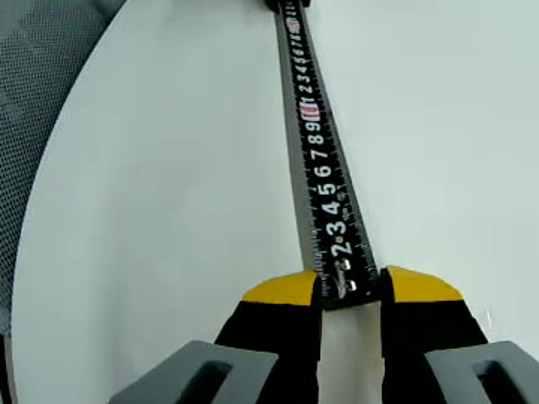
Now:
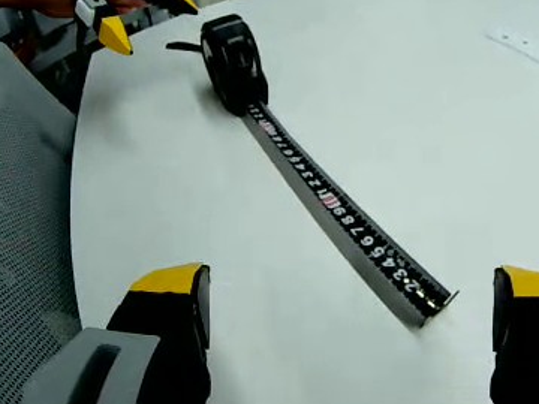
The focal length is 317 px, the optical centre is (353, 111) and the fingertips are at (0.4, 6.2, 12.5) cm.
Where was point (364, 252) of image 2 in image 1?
[309, 182]
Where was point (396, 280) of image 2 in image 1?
[325, 233]
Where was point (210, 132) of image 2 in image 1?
[239, 21]
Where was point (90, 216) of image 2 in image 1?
[99, 76]
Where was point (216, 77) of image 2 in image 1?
out of view
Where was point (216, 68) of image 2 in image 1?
out of view
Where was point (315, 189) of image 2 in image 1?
[301, 94]
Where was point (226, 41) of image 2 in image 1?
out of view
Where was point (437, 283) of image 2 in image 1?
[372, 261]
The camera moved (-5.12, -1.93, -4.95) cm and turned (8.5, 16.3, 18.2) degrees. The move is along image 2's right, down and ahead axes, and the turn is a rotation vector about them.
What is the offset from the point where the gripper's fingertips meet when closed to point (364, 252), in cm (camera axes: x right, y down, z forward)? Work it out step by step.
Match in image 1: (309, 182)
Lens distortion: small
Without the rotation = (309, 182) rotated by (-8.5, -16.3, -18.2) degrees = (244, 268)
Parallax in x = 244 - 364 = -120 px
Pixels from centre = 244 - 353 = -109 px
Depth = (focal length * move right - pixels from centre * move ahead) / parallax = (317 * (-5.12) - (-109) * (-4.95)) / (-120) = (-1623.04 - 539.55) / (-120) = -2162.59 / (-120) = 18.0 cm
Right of the camera ≈ 0.7 cm
Down from the camera ≈ 8.6 cm
Offset = (right, down, depth) - fingertips = (0.7, 8.6, 18.0) - (0.4, 6.2, 12.5) = (0.3, 2.4, 5.5) cm
Between the fingers? no
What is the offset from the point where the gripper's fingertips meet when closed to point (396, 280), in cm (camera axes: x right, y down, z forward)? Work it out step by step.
Match in image 1: (325, 233)
Lens distortion: large, but it has little effect on this depth
Without the rotation = (325, 233) rotated by (-8.5, -16.3, -18.2) degrees = (279, 317)
Parallax in x = 279 - 396 = -117 px
Pixels from centre = 279 - 353 = -74 px
Depth = (focal length * move right - pixels from centre * move ahead) / parallax = (317 * (-5.12) - (-74) * (-4.95)) / (-117) = (-1623.04 - 366.3) / (-117) = -1989.34 / (-117) = 17.0 cm
Right of the camera ≈ 2.6 cm
Down from the camera ≈ 10.2 cm
Offset = (right, down, depth) - fingertips = (2.6, 10.2, 17.0) - (0.4, 6.2, 12.5) = (2.2, 4.0, 4.5) cm
Between the fingers? no
